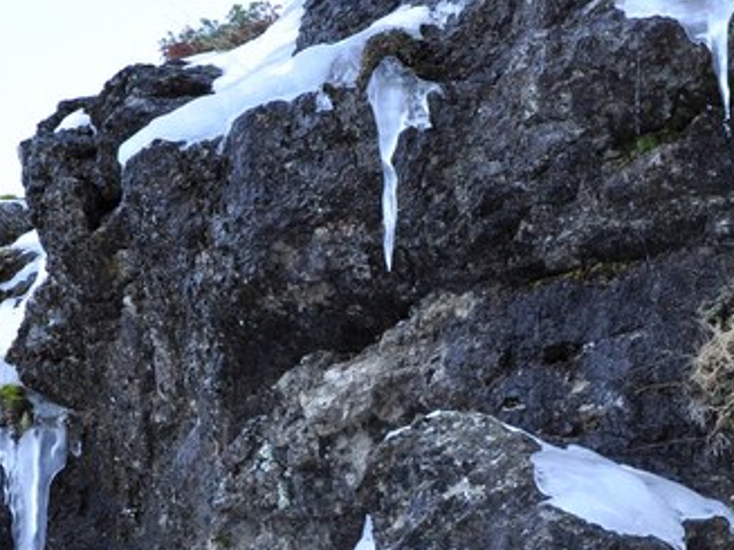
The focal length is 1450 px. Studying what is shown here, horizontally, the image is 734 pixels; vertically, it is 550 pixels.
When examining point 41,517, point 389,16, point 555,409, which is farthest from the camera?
point 41,517

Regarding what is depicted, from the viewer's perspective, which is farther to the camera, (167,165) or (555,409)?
(167,165)

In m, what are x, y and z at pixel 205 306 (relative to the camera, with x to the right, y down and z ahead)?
(-0.79, 0.15, 7.11)

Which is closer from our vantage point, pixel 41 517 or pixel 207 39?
pixel 41 517

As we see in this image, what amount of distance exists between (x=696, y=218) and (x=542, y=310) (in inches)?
29.1

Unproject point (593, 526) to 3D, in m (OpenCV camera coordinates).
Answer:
(0.75, 0.84, 4.83)

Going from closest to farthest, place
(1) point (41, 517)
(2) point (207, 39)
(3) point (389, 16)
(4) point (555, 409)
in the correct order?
(4) point (555, 409) → (3) point (389, 16) → (1) point (41, 517) → (2) point (207, 39)

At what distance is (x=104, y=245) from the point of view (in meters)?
8.01

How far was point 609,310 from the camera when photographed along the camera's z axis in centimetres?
603

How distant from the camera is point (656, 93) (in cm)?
605

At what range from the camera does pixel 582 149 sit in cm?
619

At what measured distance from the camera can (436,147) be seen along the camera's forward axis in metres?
6.51

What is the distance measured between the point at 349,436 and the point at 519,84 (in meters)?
1.72

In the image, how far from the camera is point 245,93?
7.24 meters

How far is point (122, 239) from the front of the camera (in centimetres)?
797

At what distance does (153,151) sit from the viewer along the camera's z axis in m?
7.33

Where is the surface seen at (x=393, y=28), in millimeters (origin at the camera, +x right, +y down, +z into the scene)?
(122, -1141, 6834)

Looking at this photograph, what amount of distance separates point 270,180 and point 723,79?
212 cm

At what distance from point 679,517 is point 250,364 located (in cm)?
256

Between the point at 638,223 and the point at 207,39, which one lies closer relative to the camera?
the point at 638,223

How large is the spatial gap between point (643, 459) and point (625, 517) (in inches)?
28.3

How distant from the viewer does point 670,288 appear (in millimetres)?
5930

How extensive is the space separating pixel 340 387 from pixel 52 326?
248 cm
